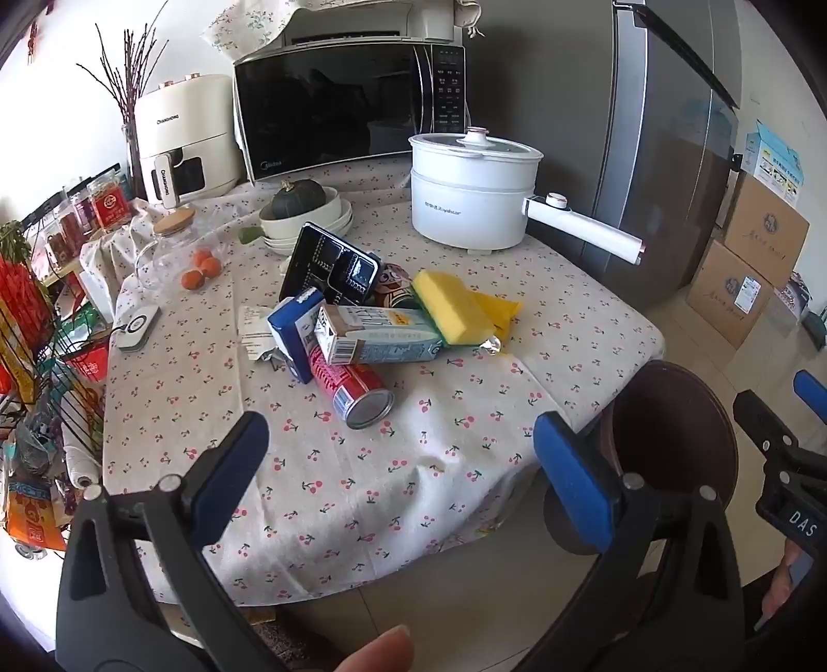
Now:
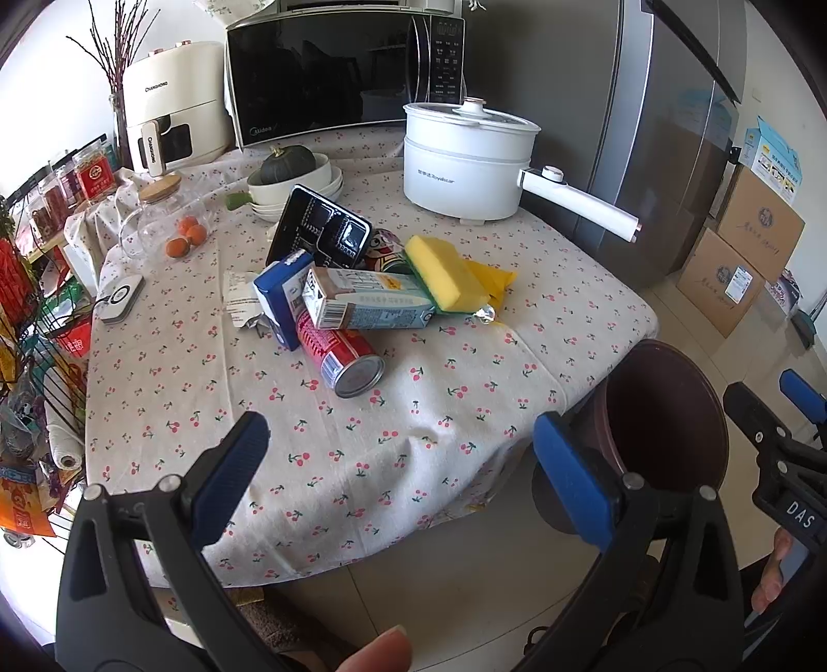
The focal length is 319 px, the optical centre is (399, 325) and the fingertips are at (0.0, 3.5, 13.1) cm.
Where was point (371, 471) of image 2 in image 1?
[381, 498]
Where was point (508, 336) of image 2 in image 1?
[514, 365]
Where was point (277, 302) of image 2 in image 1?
[290, 338]
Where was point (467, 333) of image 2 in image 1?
[474, 364]
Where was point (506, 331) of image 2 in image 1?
[512, 360]
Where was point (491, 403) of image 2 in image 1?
[497, 432]
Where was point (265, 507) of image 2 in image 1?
[279, 531]
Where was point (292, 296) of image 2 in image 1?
[304, 333]
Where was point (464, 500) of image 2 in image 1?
[473, 524]
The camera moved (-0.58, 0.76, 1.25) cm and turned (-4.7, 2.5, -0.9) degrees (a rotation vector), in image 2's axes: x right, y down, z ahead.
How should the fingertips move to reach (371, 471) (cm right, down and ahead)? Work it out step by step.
In image 1: (381, 498)
Lens distortion: too large to triangulate
Depth ~ 22.8 cm
Right of the camera ~ -2.2 cm
Down from the camera ~ 11.3 cm
From the fingertips = (right, down, depth) - fingertips = (-2.2, 11.3, 22.8) - (0.0, 3.5, 13.1) = (-2.2, 7.8, 9.7) cm
Between the fingers? no
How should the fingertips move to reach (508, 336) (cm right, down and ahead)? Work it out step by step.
In image 1: (514, 365)
Lens distortion: too large to triangulate
Depth ~ 32.0 cm
Right of the camera ~ 11.4 cm
Down from the camera ~ 1.1 cm
From the fingertips = (right, down, depth) - fingertips = (11.4, 1.1, 32.0) - (0.0, 3.5, 13.1) = (11.4, -2.4, 18.9) cm
Between the fingers? no
